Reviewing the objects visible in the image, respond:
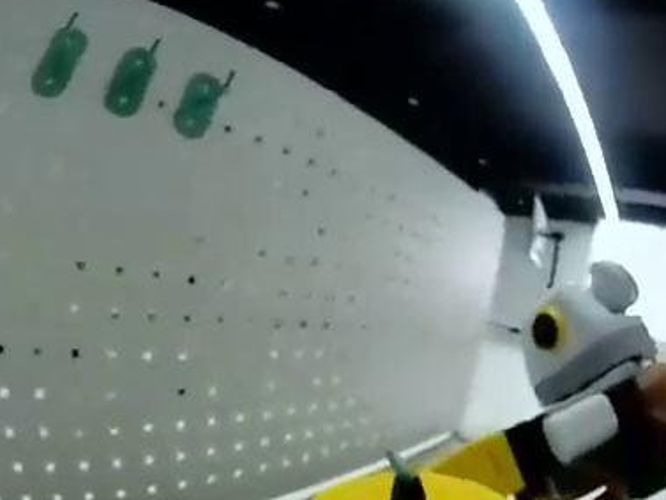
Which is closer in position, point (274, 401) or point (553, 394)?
point (553, 394)

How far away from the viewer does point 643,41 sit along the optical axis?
1577mm

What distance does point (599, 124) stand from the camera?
8.750 ft

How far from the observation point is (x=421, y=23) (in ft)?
7.316

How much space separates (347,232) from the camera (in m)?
0.329

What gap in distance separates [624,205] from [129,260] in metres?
5.547

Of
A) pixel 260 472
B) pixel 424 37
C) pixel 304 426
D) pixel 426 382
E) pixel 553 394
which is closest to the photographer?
pixel 553 394

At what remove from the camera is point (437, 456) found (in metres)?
0.436

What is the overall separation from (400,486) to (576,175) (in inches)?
198.68

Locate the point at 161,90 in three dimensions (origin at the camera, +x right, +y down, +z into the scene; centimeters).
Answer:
(-11.1, -10.1, 20.5)

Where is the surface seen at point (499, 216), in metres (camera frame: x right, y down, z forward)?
(0.257, -0.058, 0.548)

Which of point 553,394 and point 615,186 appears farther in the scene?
point 615,186

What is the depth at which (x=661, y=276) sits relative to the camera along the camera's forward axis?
11.201 ft

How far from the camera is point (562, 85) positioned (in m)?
2.156

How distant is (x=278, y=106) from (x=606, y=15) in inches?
100.25

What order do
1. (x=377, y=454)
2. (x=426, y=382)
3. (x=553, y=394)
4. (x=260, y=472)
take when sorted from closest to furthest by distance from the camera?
1. (x=553, y=394)
2. (x=260, y=472)
3. (x=377, y=454)
4. (x=426, y=382)

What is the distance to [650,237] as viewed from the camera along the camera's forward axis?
3.660 meters

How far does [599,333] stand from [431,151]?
4188mm

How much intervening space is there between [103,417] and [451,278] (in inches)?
16.21

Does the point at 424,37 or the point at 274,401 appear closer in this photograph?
the point at 274,401

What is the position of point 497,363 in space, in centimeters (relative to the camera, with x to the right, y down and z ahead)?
(58.0, 40.0, 120.2)

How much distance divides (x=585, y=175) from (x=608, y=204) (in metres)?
0.492

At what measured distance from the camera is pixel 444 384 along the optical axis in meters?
0.483
